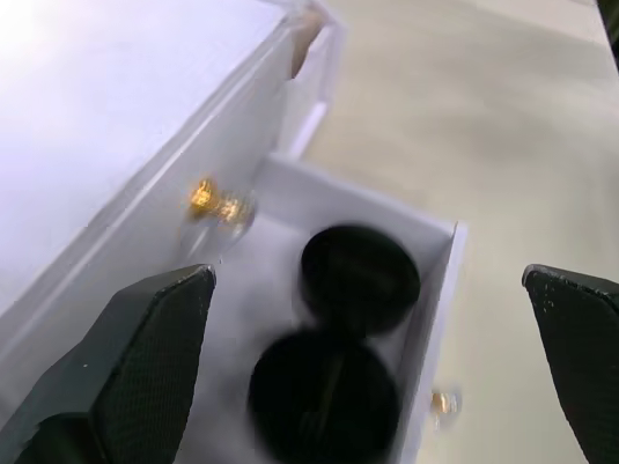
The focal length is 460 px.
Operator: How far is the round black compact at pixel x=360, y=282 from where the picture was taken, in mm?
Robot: About 193 mm
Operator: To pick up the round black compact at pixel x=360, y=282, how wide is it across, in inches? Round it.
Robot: About 2 in
